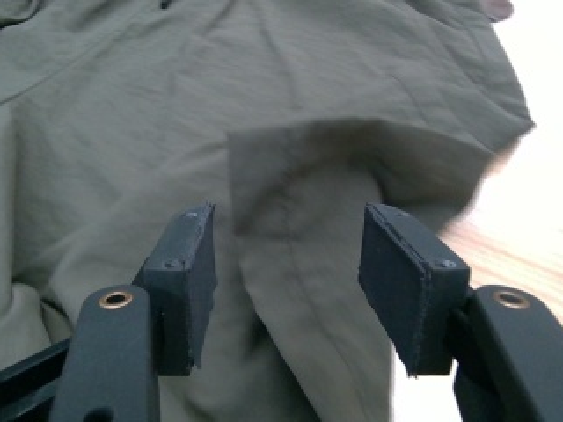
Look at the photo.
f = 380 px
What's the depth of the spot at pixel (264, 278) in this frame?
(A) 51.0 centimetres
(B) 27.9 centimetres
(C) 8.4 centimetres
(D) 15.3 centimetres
D

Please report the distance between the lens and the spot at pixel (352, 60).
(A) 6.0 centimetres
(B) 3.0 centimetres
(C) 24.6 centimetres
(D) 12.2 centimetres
C

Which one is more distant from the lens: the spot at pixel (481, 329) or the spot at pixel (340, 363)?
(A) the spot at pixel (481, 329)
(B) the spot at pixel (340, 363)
B

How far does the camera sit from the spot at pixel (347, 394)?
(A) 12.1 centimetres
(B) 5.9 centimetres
A

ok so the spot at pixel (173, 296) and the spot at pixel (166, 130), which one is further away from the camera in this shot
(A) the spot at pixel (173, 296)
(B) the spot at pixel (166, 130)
B

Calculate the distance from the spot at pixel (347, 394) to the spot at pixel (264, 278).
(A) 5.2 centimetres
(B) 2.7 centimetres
A

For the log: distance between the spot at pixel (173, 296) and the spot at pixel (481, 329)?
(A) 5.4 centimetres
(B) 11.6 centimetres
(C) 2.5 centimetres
A

